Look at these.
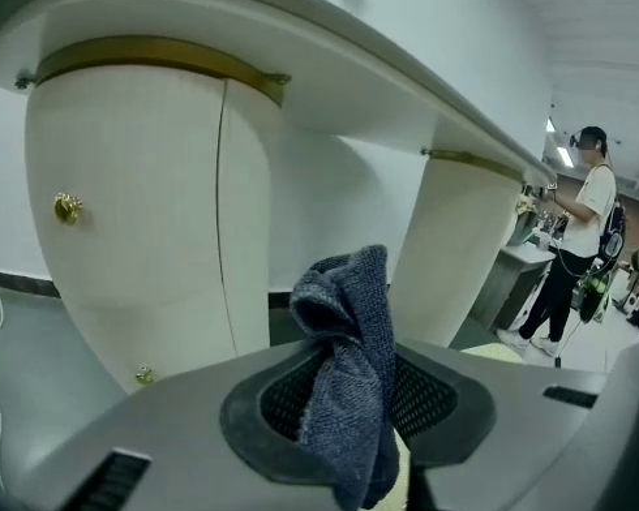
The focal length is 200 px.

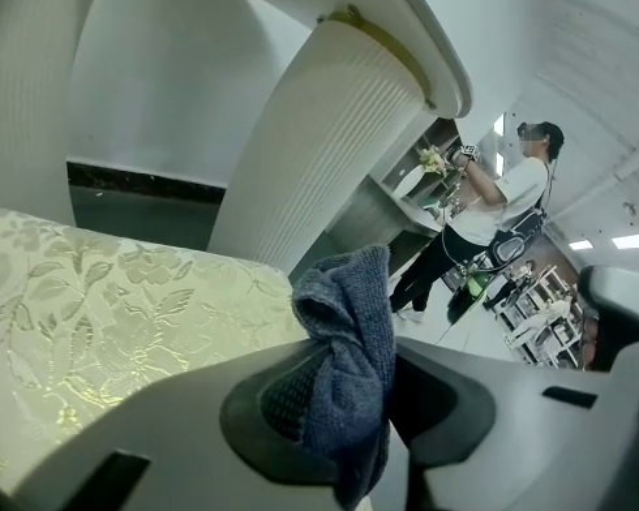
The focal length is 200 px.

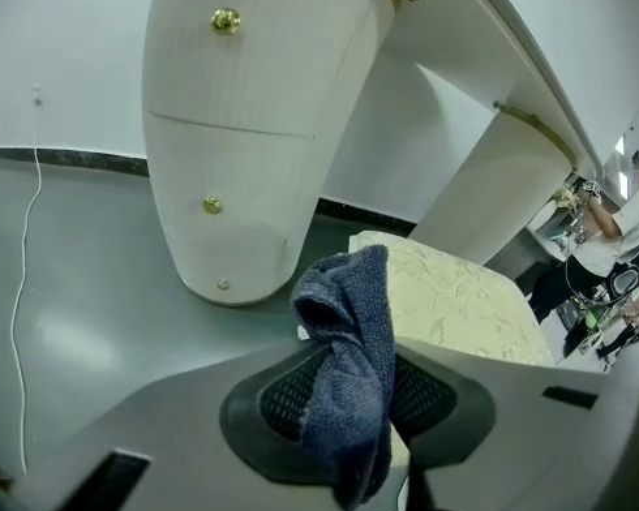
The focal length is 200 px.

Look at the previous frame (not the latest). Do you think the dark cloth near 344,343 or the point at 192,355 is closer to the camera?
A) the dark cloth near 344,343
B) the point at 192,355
A
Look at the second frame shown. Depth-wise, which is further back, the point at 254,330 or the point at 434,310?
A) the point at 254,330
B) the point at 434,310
B
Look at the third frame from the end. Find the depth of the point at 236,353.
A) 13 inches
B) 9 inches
A
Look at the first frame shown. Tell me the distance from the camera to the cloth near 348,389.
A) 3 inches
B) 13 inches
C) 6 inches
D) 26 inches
A
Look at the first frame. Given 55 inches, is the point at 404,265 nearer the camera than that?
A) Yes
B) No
A
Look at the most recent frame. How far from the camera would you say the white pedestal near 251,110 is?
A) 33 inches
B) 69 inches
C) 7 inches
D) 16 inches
C
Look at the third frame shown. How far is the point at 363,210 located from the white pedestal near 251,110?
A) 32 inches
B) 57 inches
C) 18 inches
A
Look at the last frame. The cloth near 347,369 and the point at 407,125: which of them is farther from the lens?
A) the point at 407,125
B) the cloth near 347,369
A
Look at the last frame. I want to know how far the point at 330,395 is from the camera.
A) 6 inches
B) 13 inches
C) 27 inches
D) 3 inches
D
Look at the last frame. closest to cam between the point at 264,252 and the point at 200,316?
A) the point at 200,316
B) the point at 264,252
B
